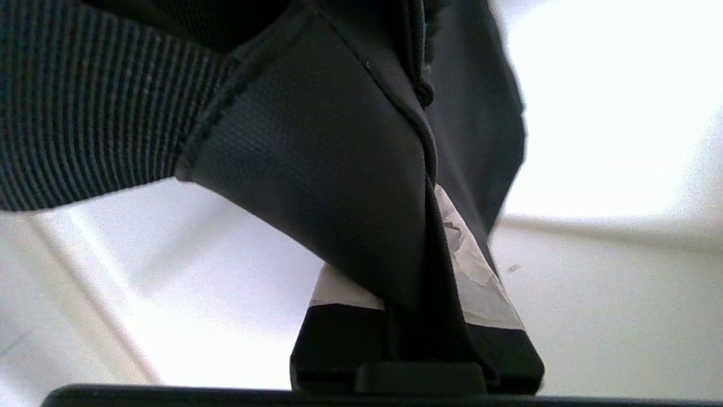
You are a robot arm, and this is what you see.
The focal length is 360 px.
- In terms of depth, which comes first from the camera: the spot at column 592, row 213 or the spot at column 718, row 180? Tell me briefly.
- I'd say the spot at column 718, row 180.
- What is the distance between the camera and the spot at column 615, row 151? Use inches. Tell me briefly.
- Somewhere near 17.4 inches.
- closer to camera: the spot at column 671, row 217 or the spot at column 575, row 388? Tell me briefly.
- The spot at column 575, row 388, by the look of it.
